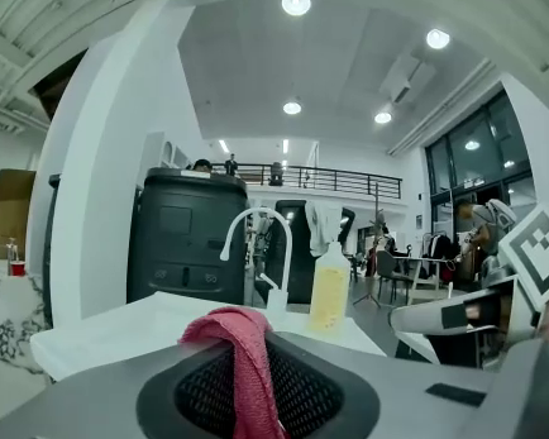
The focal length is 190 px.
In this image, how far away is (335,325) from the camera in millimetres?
486

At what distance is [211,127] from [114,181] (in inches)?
226.28

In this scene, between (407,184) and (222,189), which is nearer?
(222,189)

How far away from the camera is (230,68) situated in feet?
13.45

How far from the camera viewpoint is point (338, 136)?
5936mm

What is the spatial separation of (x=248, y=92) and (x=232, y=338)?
6026 mm

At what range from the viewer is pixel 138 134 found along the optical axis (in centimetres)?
71.2

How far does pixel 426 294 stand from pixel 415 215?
3.68m

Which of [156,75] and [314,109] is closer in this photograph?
[156,75]

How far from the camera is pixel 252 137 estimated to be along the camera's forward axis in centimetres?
572.1

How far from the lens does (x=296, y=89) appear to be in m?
4.91

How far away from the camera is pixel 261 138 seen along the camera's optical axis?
5879 mm

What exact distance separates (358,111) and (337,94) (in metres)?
1.00

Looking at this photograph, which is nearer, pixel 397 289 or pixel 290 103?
pixel 397 289

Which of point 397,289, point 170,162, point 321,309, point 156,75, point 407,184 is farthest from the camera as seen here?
point 407,184

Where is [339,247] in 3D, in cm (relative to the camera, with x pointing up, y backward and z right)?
(-8.0, -55.6, 19.4)

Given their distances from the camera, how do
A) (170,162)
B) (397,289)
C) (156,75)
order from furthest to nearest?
1. (397,289)
2. (170,162)
3. (156,75)

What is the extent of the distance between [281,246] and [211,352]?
3.512 ft

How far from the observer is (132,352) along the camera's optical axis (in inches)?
11.33

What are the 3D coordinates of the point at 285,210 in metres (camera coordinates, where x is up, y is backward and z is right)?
(0.051, -1.083, 0.061)

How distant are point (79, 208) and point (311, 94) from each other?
604.6 cm

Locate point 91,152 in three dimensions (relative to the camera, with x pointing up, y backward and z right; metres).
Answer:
(0.267, -0.503, -0.651)

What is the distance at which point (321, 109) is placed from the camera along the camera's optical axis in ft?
18.14
